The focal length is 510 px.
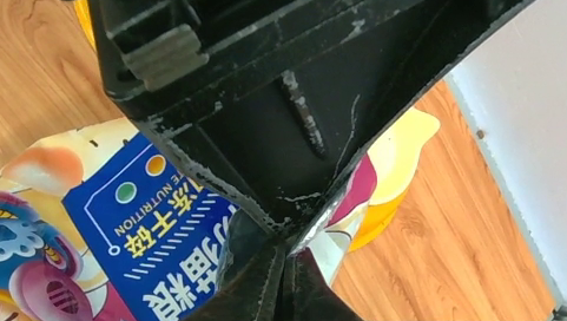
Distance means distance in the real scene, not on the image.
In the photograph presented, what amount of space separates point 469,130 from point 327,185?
507 millimetres

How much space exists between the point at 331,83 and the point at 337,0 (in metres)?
0.03

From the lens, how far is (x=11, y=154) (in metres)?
0.35

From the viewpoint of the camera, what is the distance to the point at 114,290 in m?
0.22

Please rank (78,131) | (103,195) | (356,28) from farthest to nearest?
(78,131)
(103,195)
(356,28)

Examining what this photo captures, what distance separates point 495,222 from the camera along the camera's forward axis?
0.60 m

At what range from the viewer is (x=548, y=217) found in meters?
0.62

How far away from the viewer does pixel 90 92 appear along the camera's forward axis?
385mm

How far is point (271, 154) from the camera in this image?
11.6 centimetres

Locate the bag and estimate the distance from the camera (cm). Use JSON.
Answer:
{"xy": [153, 248], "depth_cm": 23.2}

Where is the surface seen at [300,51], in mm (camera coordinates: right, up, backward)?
(3, 16, -78)

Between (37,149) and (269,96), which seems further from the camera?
(37,149)

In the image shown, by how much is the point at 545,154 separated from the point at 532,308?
20.3 centimetres

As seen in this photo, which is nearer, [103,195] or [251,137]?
[251,137]

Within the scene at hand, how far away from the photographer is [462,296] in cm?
56.2

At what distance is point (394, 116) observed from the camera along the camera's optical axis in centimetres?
11.4

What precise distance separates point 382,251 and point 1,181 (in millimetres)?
362

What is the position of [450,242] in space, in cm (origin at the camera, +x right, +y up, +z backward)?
(19.0, -9.3, -56.0)
